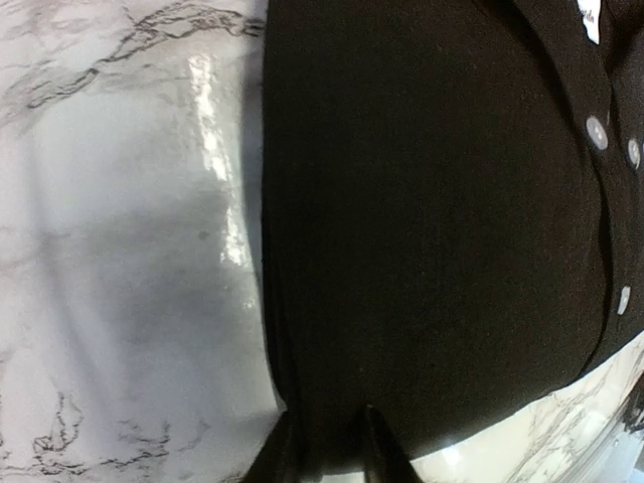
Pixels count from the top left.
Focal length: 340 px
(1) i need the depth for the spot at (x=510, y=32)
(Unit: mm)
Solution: 112 millimetres
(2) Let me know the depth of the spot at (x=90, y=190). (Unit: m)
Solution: 0.068 metres
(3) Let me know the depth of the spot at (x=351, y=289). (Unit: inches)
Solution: 3.9 inches
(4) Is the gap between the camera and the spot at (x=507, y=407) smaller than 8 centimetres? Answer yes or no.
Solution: no
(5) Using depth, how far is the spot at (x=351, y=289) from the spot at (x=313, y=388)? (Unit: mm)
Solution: 32 millimetres
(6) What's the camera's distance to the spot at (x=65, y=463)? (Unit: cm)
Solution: 6.8 centimetres
